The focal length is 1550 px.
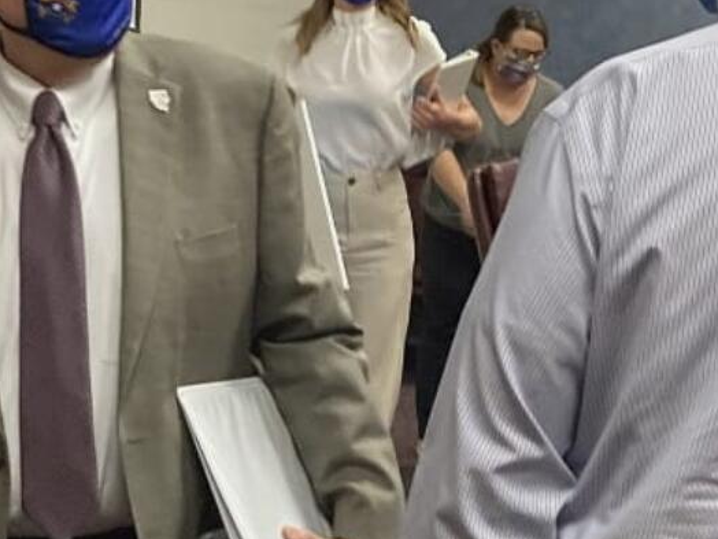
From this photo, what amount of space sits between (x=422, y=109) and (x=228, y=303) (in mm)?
2552

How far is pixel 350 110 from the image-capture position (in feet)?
13.4

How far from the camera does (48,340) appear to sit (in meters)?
1.54

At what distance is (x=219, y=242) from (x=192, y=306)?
72 mm

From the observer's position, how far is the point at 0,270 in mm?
1557

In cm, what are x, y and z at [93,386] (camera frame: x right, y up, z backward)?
(-26, -12, -155)

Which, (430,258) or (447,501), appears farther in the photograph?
(430,258)

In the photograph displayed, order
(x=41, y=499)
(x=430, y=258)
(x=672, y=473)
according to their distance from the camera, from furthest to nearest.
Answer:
(x=430, y=258), (x=41, y=499), (x=672, y=473)

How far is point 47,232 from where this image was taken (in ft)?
5.10

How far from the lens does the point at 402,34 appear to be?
4.16 metres

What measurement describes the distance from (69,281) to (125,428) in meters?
0.15

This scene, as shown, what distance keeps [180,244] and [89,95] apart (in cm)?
20

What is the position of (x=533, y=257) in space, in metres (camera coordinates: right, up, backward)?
(0.12, 0.01, -1.10)

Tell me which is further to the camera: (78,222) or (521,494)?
(78,222)

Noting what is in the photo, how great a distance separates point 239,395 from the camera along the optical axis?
1.61 meters

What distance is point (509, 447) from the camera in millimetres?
1099

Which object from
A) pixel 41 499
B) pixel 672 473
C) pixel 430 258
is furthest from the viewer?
pixel 430 258

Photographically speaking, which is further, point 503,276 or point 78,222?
point 78,222

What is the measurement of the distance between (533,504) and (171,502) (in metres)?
0.56

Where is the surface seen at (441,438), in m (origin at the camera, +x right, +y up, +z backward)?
(0.06, -0.13, -1.15)

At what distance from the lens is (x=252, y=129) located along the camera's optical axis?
1.65 metres

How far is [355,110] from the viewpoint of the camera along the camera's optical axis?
4084mm

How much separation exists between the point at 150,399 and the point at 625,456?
0.62 m
